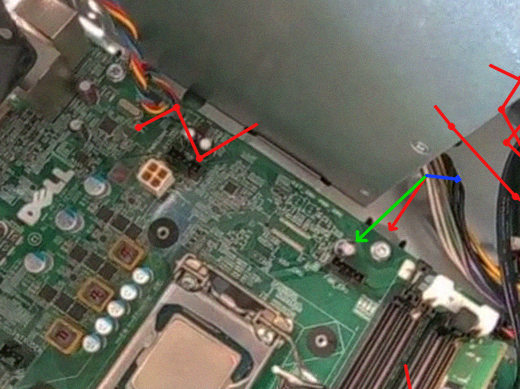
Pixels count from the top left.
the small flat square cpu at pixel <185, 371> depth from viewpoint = 8 inches
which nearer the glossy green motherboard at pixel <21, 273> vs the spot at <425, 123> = The spot at <425, 123>
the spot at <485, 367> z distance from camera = 7 inches
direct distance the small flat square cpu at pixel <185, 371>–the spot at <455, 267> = 5 inches
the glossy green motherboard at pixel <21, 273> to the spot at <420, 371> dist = 6 inches
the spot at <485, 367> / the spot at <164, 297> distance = 5 inches
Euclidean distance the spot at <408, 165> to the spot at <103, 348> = 5 inches
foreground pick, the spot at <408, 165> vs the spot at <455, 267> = The spot at <408, 165>
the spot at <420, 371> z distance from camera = 8 inches
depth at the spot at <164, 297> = 8 inches
